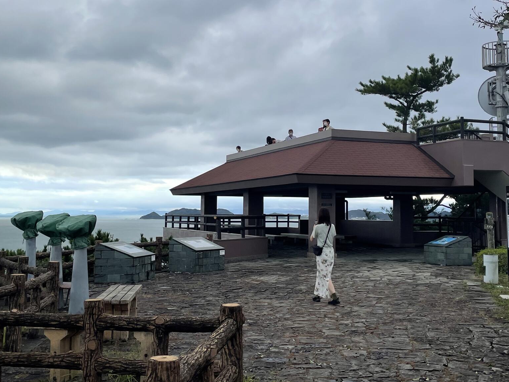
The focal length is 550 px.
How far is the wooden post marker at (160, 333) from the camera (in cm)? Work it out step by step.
Edges: (161, 316), (161, 355)
Physical size parallel to the image plane ≈ 36.6 cm
Size in the image = 355 - 316 = 39 px
Distance = focal length * physical size / size in the image = 550 * 36.6 / 39 = 516.2 cm
